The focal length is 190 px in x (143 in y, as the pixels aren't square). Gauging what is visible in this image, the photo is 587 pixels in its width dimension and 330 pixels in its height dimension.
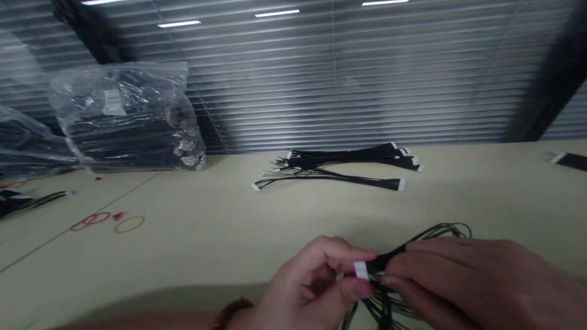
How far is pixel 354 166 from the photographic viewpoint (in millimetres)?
448

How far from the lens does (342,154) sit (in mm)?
507

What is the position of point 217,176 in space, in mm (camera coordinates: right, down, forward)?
(-182, 38, 484)

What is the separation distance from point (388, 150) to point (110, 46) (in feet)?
2.445

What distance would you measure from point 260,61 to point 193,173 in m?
0.420

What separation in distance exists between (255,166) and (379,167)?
30.4 centimetres

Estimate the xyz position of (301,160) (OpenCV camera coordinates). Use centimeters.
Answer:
(2.4, -1.7, 50.6)

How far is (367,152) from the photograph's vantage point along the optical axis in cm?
50.3

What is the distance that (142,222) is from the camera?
36.5 cm

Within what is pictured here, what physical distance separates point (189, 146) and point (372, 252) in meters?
0.510

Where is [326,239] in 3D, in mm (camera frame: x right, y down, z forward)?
(26, 78, 151)

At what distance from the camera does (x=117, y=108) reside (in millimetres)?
487

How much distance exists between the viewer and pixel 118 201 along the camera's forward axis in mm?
443

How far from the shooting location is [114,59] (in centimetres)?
47.8

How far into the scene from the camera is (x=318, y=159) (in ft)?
1.634

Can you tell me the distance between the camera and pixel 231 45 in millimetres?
466

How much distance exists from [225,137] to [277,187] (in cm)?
35.1

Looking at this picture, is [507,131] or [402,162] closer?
[402,162]

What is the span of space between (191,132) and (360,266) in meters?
0.519
